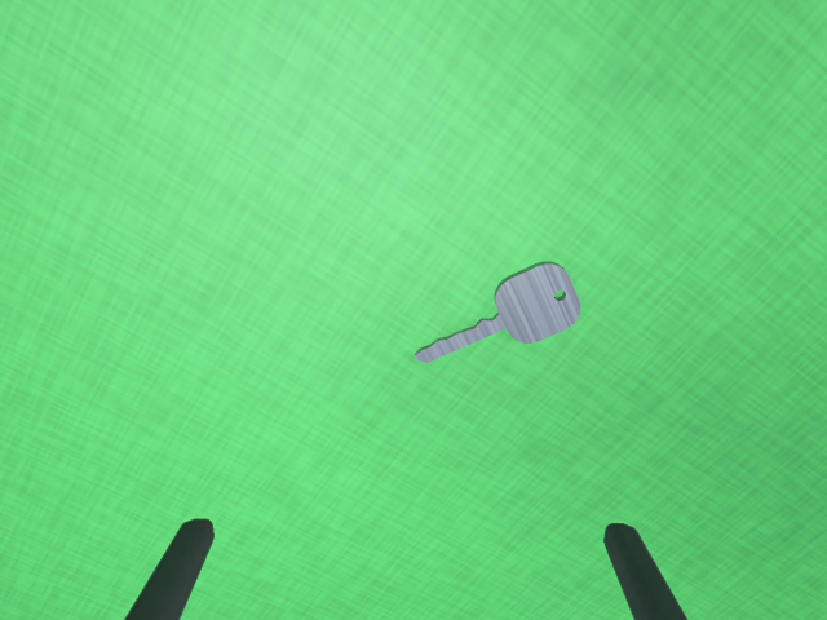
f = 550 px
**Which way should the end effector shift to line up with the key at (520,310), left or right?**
Pretty sure it's right.

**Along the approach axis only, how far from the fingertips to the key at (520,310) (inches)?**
Approximately 3.4 inches.

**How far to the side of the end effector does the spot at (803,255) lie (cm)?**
Probably 13.2 centimeters right.

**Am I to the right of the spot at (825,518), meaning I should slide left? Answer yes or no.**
No.

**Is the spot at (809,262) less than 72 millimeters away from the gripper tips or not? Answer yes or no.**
No.

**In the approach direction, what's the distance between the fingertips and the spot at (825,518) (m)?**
The spot at (825,518) is 0.093 meters ahead.

